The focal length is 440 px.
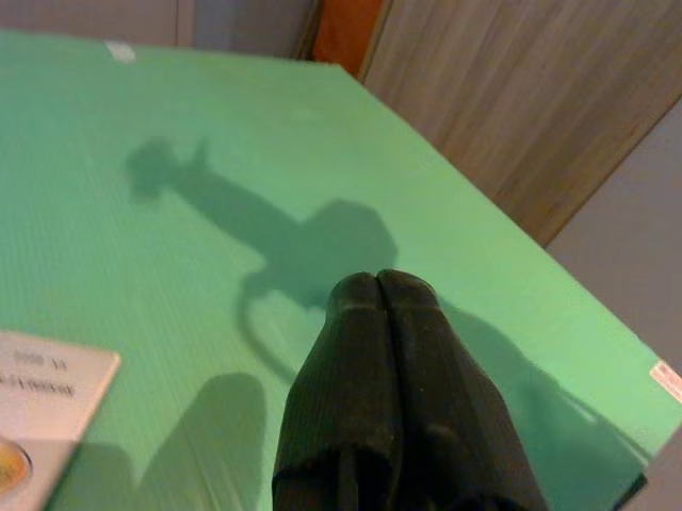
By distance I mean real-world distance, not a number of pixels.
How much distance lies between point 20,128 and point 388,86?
664 mm

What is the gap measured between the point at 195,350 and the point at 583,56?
26.45 inches

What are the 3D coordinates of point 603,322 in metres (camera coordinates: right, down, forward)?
(0.177, 0.046, 0.294)

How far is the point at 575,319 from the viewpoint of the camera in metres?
0.287

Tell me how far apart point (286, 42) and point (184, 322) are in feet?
3.046

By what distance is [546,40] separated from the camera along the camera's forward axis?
636 millimetres

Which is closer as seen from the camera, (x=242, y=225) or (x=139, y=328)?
(x=139, y=328)

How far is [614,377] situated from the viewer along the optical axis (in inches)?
10.30

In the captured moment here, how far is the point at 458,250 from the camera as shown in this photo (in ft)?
0.993

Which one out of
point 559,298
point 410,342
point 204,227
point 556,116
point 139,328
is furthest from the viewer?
point 556,116

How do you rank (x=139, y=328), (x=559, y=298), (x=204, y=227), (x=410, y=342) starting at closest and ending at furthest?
(x=410, y=342) < (x=139, y=328) < (x=204, y=227) < (x=559, y=298)

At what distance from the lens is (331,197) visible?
0.978ft

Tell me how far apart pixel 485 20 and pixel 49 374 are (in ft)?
2.421

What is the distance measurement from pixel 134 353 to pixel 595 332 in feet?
0.896

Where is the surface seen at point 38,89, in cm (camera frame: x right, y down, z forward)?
(-19.6, -10.6, 27.8)

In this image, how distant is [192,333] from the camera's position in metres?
0.192

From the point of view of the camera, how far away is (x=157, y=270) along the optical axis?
210mm

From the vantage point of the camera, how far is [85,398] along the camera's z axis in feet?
0.519

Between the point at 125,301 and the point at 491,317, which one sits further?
the point at 491,317

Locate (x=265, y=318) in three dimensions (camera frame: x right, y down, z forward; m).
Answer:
(-0.038, 0.031, 0.211)

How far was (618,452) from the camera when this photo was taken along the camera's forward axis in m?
0.224

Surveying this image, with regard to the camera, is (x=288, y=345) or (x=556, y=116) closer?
(x=288, y=345)

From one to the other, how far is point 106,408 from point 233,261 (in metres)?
0.094
